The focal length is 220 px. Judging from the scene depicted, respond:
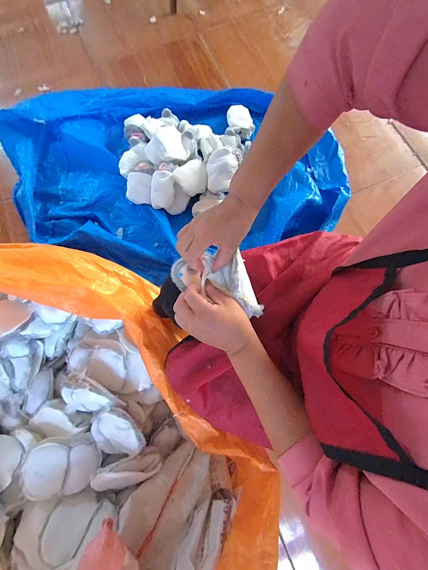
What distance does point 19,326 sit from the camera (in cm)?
59.2

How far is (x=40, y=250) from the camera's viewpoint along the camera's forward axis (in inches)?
23.61

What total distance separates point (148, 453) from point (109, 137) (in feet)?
4.138

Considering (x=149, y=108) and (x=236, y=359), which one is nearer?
(x=236, y=359)

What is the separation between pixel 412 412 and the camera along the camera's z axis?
16.9 cm

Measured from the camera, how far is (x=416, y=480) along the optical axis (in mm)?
161

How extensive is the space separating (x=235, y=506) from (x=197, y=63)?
173.8 centimetres

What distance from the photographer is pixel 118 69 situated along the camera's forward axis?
1131 millimetres

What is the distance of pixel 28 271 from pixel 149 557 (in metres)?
0.745

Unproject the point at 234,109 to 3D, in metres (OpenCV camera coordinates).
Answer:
(0.091, -0.768, 0.979)

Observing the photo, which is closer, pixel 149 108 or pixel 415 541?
pixel 415 541

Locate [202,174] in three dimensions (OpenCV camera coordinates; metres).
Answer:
(-0.044, -0.432, 0.872)

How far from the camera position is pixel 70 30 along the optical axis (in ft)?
3.799

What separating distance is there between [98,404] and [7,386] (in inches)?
11.40

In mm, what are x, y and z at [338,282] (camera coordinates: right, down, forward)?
(165, -3, 297)

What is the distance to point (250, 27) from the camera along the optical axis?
44.99 inches

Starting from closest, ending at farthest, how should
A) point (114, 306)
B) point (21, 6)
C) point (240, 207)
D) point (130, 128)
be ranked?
point (240, 207)
point (114, 306)
point (130, 128)
point (21, 6)

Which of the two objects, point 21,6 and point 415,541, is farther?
point 21,6

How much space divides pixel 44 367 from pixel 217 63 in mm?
1549

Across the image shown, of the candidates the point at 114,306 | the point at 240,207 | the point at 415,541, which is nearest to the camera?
the point at 415,541

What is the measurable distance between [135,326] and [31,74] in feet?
5.085

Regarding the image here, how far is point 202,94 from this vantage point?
1.033 meters

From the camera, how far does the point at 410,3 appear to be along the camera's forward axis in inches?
6.69
